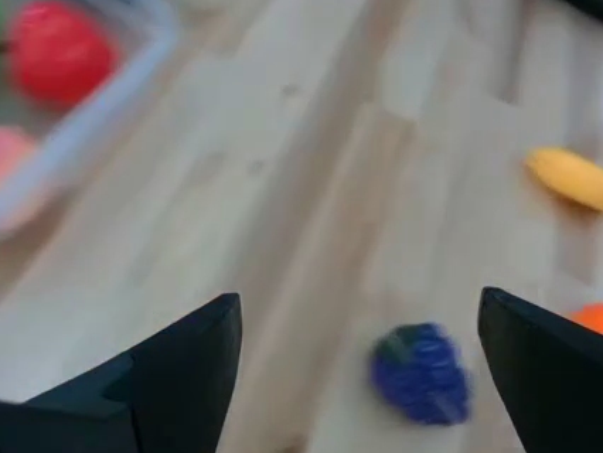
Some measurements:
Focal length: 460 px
Q1. To line the tupperware up horizontally with the grapes @ [421, 375] in the image, which way should it not slide, left or right?
A1. left

Q2. Which thirds line would the tupperware have to cross the centre of the frame to reach: right or left?
A2. right

Q3. If the grapes @ [421, 375] slid a bit leftward in the camera's view, would the room between it and the gripper become larger or smaller?
A3. smaller

